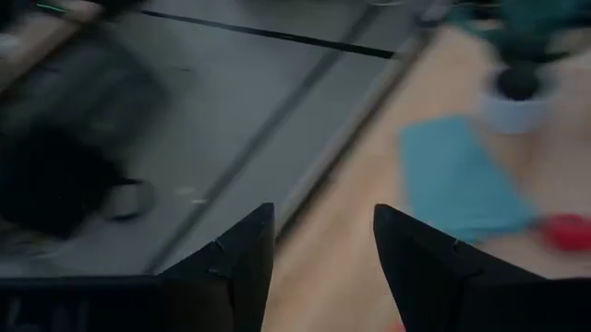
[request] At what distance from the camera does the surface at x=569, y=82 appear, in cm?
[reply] 50.8 centimeters, roughly.
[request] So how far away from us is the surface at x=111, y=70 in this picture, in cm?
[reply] Estimated at 218.7 centimeters.
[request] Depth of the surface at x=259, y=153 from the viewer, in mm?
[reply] 1848 millimeters.
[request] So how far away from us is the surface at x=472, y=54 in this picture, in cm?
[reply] 61.4 centimeters.
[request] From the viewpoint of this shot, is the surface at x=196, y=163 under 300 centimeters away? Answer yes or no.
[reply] Yes.
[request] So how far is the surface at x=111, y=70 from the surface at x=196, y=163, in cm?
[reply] Straight line: 101.0 centimeters.
